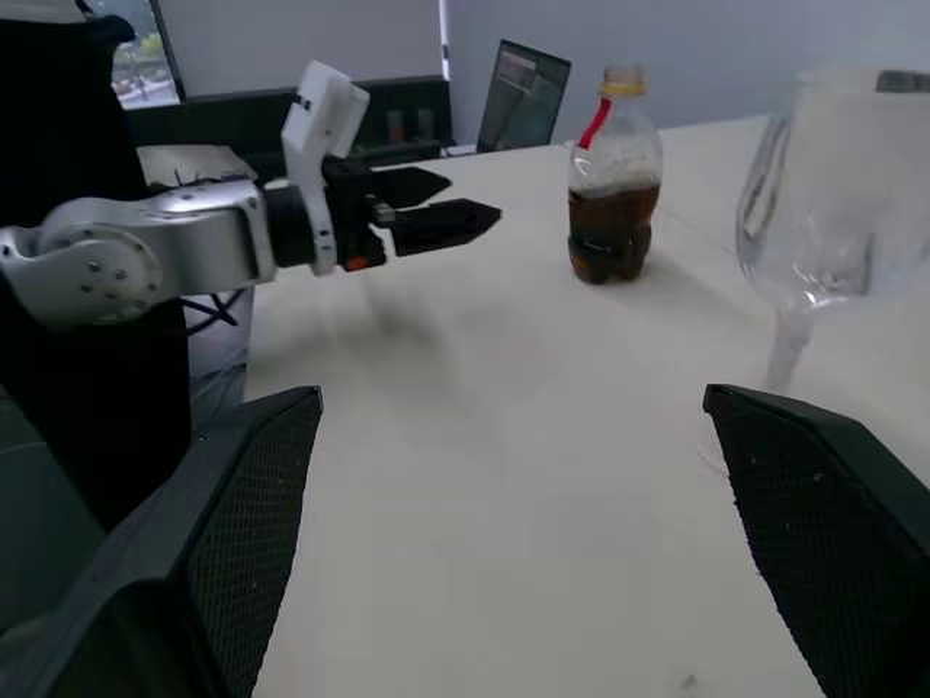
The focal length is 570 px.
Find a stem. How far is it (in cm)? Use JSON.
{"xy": [792, 326], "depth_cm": 24.8}
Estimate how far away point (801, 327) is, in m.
0.248
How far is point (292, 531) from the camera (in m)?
0.085
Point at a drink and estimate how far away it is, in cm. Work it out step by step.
Pixel: (612, 231)
Opposite edges: (614, 194), (614, 275)
Apparent span = 275 − 194 = 81 px
Physical span ≈ 6.2 cm
Depth = focal length × physical span / apparent span = 570 × 6.2 / 81 = 43.6 cm
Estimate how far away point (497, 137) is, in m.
1.082
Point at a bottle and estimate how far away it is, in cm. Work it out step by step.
Pixel: (615, 167)
Opposite edges: (611, 276), (620, 67)
Apparent span = √((620 − 611)² + (276 − 67)²) = 209 px
Physical span ≈ 14.4 cm
Depth = focal length × physical span / apparent span = 570 × 14.4 / 209 = 39.3 cm
